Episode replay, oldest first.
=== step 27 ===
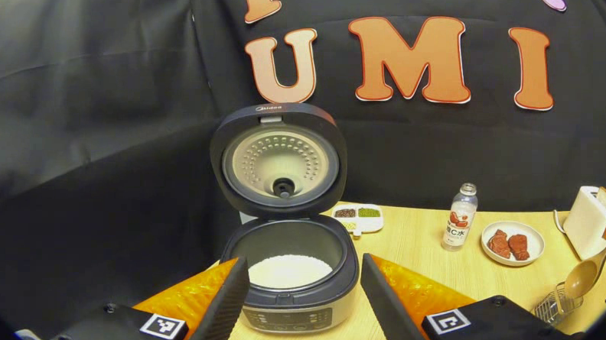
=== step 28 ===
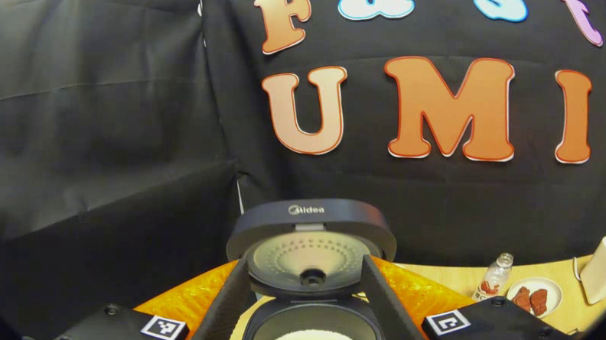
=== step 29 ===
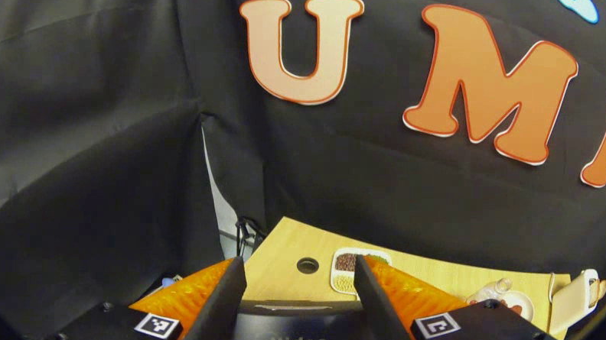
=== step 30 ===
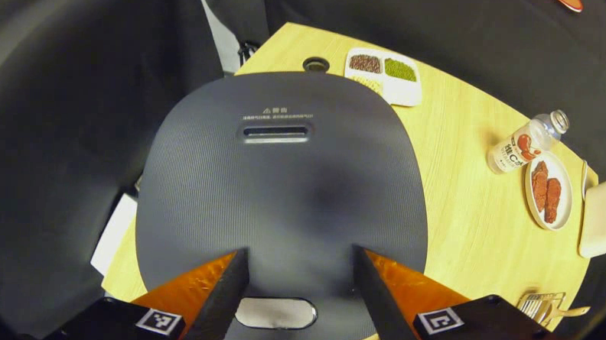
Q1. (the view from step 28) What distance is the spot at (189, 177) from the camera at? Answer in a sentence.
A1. The distance from the camera to the spot at (189, 177) comes out to 821 millimeters.

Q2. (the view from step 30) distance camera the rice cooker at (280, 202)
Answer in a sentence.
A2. The camera sees the rice cooker at (280, 202) at a depth of 153 millimeters.

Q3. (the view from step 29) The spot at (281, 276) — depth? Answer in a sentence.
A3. The estimated depth of the spot at (281, 276) from the camera is 554 millimeters.

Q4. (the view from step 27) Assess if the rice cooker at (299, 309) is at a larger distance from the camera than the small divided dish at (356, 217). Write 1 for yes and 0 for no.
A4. 0

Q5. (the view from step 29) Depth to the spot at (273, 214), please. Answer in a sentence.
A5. The spot at (273, 214) is at a depth of 905 millimeters.

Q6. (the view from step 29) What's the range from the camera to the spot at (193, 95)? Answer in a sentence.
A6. From where the picture was taken, the spot at (193, 95) is about 764 millimeters away.

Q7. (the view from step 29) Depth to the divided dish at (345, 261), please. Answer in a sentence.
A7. The z-distance from the camera to the divided dish at (345, 261) is 585 millimeters.

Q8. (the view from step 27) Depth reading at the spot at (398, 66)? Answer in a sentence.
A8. The distance between the lens and the spot at (398, 66) is 630 millimeters.

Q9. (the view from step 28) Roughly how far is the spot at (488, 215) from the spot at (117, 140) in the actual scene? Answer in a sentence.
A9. In the real scene, the spot at (488, 215) and the spot at (117, 140) are separated by 1103 millimeters, point to point.

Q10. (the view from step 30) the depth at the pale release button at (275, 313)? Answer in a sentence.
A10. The scene depth at the pale release button at (275, 313) is 130 millimeters.

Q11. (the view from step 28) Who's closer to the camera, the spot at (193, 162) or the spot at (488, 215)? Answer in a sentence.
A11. The nearer to the camera, of the spot at (193, 162) and the spot at (488, 215), is the spot at (488, 215).

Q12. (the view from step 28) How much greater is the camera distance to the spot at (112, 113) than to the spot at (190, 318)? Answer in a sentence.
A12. Measured from the camera, the spot at (112, 113) sits behind the spot at (190, 318) by 482 millimeters.

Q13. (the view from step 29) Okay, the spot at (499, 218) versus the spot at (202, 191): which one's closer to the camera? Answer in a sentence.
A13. Looking at the spot at (499, 218) and the spot at (202, 191), what sits nearer the lens is the spot at (499, 218).

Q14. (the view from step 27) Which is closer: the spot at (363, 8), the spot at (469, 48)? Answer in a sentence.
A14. Of the spot at (469, 48) and the spot at (363, 8), the one nearer the lens is the spot at (469, 48).

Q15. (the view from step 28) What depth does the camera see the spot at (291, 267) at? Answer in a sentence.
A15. The scene depth at the spot at (291, 267) is 342 millimeters.

